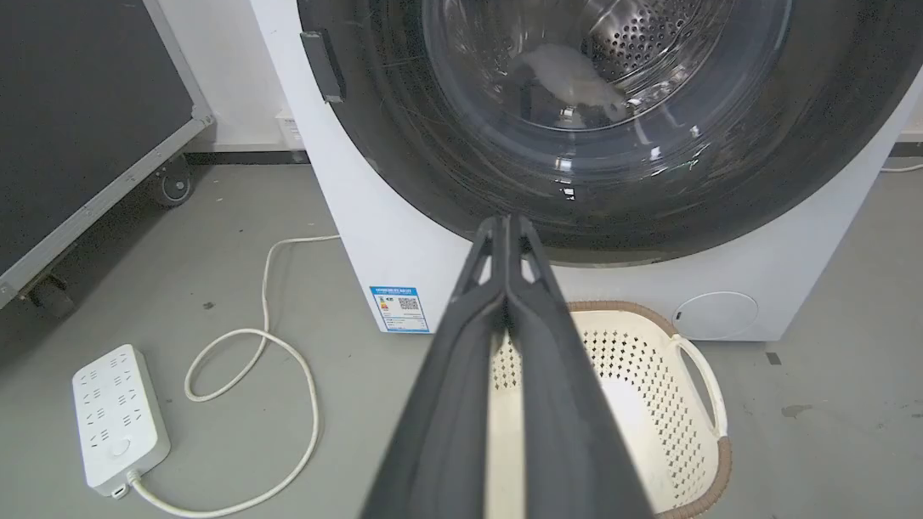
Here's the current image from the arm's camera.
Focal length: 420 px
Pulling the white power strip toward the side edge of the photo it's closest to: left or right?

Left.

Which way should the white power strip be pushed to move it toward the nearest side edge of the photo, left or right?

Left.

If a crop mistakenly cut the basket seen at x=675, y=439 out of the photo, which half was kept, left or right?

Left.

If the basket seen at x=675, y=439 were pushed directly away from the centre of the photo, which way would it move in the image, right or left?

Right.

